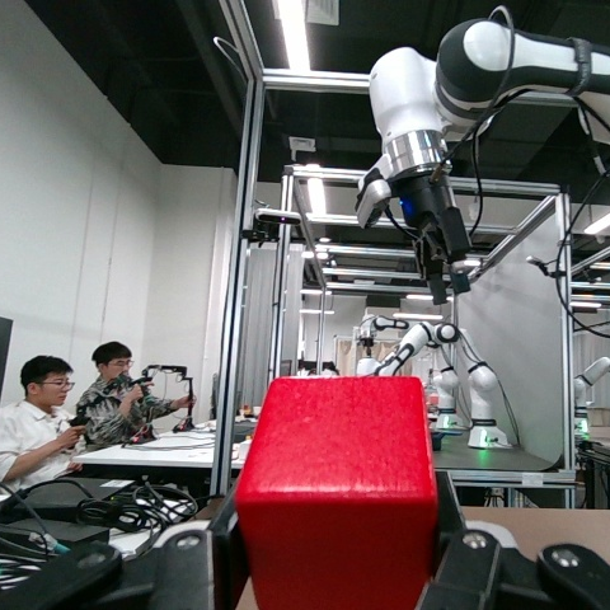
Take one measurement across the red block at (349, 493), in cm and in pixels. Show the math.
True size ~ 4.8 cm
Endpoints: (235, 493), (436, 493)
Apparent size = 436 - 235 = 201 px
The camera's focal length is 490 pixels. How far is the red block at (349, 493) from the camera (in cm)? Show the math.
Distance = focal length * true size / apparent size = 490 * 4.8 / 201 = 11.7 cm
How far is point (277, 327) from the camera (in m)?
2.122
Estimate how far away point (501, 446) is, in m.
2.592
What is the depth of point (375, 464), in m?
0.122
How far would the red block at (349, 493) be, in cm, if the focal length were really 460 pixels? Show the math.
Distance = focal length * true size / apparent size = 460 * 4.8 / 201 = 11.0 cm
